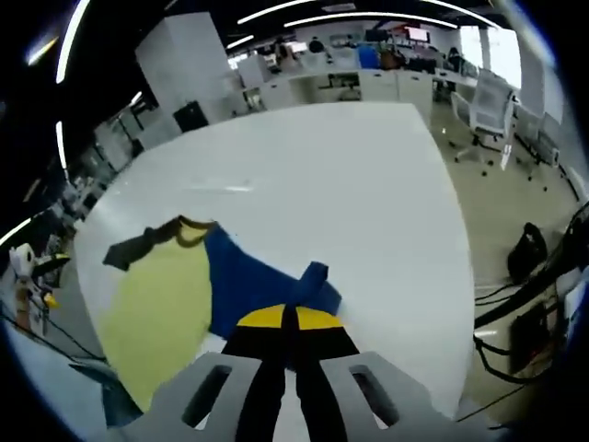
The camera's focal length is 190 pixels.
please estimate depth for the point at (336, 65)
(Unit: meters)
~1.597 m.

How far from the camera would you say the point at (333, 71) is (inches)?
~62.2 in.

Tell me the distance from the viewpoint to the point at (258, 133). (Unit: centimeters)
~70.5 cm.

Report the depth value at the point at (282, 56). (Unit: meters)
~3.004 m.

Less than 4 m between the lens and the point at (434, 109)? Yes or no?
Yes.

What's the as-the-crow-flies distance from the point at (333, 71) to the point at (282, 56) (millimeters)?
~2428 mm.

